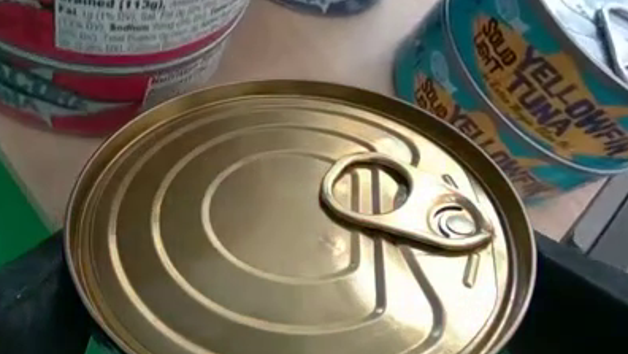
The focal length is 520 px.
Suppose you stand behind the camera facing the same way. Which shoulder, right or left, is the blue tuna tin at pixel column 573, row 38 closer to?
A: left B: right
B
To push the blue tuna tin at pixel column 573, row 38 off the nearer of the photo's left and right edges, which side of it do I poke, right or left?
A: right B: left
B
